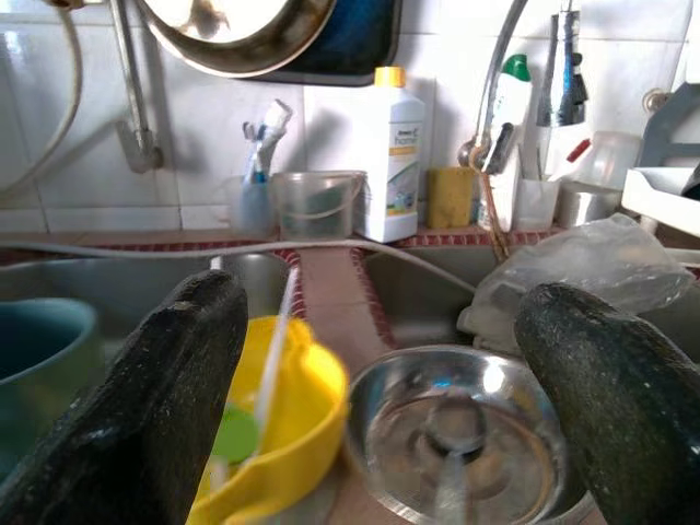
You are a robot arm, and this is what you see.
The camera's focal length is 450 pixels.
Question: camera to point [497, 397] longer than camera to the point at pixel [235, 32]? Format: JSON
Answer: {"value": false}

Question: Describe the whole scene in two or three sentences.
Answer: The view is of a cluttered kitchen sink area, with two dark gripper fingers in the foreground. Between them are a yellow plastic container and a metal bowl with a spoon-like utensil in it, with a crumpled clear plastic bag behind the right finger. Bottles, brushes, a sponge and small tubs stand along the ledge against a white tiled wall, and cookware hangs above.

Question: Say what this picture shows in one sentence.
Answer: A gripper's two dark fingers reach over a kitchen sink area with a yellow container, a shiny metal bowl and various cleaning items along a tiled wall.

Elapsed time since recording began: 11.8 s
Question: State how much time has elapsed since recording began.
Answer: 11.8 s

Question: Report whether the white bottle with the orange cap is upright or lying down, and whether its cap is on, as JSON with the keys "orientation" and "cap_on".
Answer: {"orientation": "upright", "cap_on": true}

